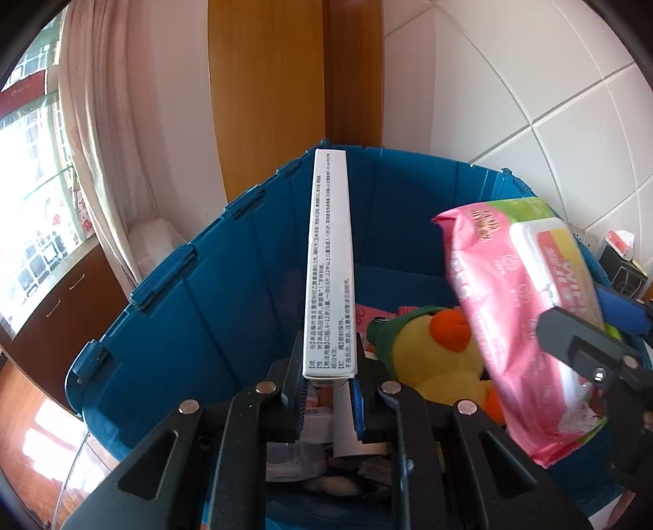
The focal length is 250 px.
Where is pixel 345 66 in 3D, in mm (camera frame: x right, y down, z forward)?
(43, -459, 407)

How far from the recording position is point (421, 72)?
1.461 feet

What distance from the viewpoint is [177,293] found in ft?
0.50

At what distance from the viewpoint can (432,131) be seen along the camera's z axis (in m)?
0.54

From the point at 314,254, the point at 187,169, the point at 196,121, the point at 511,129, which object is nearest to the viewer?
the point at 314,254

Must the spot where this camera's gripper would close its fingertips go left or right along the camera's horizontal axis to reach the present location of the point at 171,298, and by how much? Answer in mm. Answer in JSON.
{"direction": "left", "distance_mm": 106}

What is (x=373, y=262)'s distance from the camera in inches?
24.33

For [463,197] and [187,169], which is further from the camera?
[187,169]

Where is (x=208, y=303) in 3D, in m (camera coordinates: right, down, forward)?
(-0.095, 0.022, 0.186)

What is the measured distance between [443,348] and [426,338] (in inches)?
0.80

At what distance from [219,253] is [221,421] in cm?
15.6

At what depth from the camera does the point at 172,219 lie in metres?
1.01

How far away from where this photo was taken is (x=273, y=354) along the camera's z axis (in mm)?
303

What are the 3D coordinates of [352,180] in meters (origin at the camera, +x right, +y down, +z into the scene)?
(0.057, -0.207, 0.514)

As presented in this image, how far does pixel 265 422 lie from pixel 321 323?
43 mm

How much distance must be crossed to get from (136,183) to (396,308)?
1155 millimetres

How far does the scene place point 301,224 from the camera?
350 mm

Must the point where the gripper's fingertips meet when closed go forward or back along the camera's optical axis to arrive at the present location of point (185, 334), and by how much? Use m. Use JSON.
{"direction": "forward", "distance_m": 0.031}

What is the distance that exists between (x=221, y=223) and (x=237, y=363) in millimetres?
137

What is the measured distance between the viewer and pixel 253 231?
0.24 meters

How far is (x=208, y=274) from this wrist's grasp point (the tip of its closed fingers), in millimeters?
113

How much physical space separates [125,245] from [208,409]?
979 millimetres

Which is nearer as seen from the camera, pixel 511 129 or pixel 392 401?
pixel 392 401

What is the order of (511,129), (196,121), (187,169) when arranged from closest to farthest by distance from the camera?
(511,129) → (196,121) → (187,169)

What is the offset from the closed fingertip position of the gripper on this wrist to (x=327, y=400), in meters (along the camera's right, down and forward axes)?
(0.002, 0.095, 0.108)

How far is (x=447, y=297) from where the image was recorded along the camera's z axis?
53.0 cm
